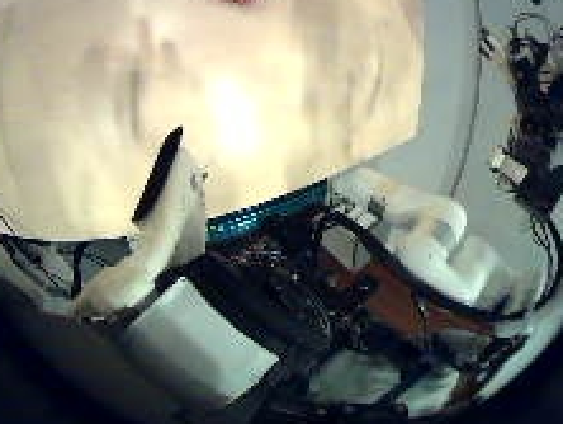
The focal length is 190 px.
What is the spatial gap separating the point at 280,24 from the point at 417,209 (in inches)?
16.55

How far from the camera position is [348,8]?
0.657ft

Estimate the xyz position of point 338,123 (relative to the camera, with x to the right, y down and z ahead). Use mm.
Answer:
(117, -169, 350)

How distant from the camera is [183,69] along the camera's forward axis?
177 mm

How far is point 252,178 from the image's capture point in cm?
32.8

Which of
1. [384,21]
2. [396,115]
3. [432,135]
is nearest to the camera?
[384,21]

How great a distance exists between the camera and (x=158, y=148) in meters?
0.227

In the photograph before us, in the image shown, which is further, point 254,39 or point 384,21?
point 384,21

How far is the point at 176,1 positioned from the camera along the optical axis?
0.112 m

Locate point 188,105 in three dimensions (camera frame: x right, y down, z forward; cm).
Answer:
(-12.5, -12.4, 20.9)

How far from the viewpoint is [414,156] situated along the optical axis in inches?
40.73

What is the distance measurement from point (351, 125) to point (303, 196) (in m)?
0.205

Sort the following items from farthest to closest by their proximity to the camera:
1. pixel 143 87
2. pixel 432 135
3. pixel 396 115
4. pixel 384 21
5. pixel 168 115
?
pixel 432 135 → pixel 396 115 → pixel 384 21 → pixel 168 115 → pixel 143 87

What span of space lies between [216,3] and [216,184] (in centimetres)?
26.4

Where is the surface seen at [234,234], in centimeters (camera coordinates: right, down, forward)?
(-10.1, 5.4, 45.2)

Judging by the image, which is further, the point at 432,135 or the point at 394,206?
the point at 432,135

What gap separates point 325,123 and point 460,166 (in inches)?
40.40

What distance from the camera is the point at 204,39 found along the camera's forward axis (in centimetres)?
16.0

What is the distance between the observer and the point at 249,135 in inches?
10.91

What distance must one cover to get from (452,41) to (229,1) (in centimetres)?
109.1

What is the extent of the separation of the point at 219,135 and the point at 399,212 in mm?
365

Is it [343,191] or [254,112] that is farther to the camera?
[343,191]

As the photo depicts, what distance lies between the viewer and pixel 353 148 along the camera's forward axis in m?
0.416
